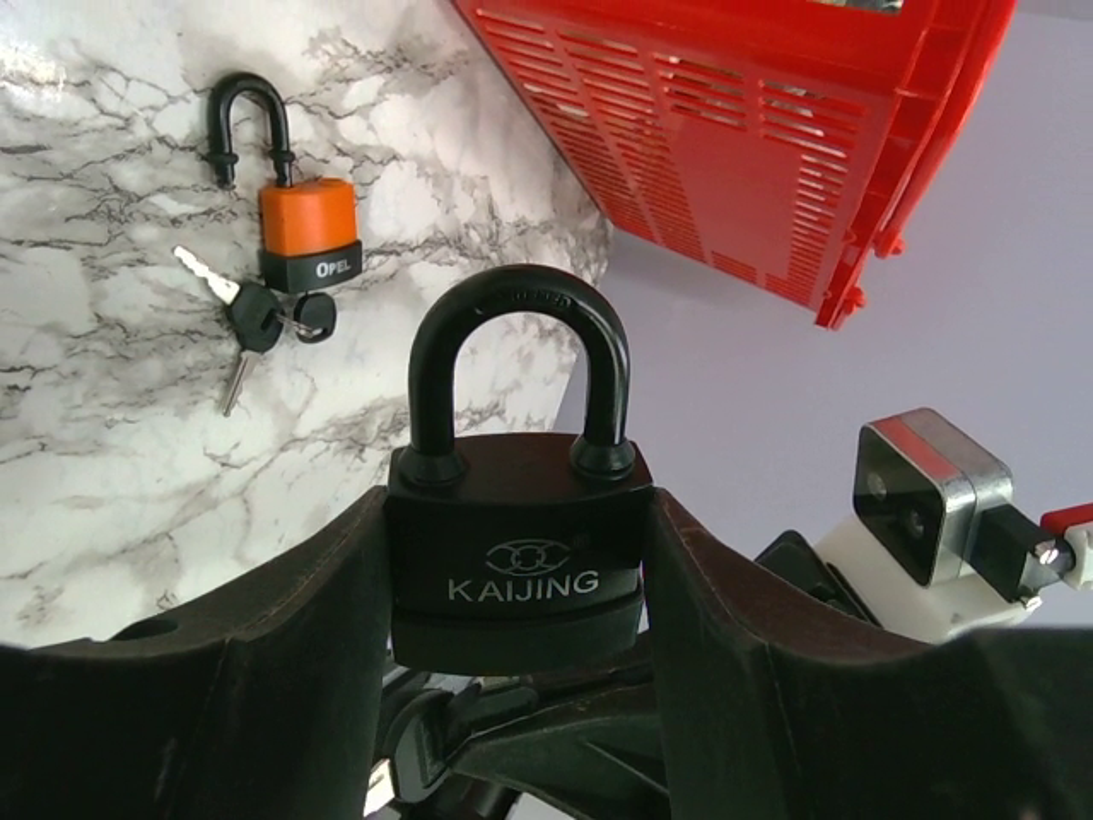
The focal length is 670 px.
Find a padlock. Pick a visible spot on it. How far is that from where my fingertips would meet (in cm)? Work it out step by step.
Where the fingertips would meet: pixel (522, 502), depth ≈ 14.9 cm
Padlock: pixel (514, 528), depth ≈ 12.7 cm
Forward = object depth - fingertip depth = 12.7 - 14.9 = -2.2 cm
Right of the fingertips ≈ 0.0 cm
Down from the fingertips ≈ 0.2 cm
Straight-line distance = √(forward² + right² + down²) = √((-2.2)² + 0.0² + 0.2²) = 2.2 cm
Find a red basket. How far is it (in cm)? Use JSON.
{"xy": [769, 137], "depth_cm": 31.1}
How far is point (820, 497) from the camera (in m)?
0.702
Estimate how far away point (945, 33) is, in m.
0.213
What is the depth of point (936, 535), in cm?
19.0
